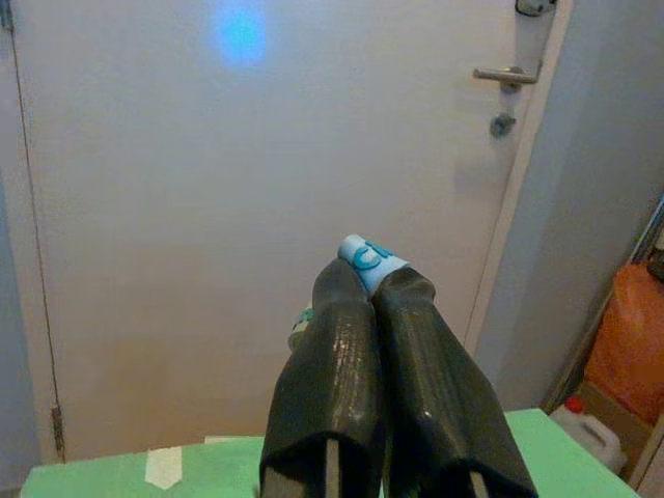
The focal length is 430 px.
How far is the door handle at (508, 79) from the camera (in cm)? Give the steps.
True size ≈ 11.1 cm
Opposite edges: (481, 79), (537, 79)
Apparent size = 537 − 481 = 56 px
Distance from the camera = focal length × true size ÷ apparent size = 430 × 11.1 ÷ 56 = 85.2 cm
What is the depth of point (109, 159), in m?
0.692
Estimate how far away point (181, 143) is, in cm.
71.2
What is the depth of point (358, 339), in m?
0.067
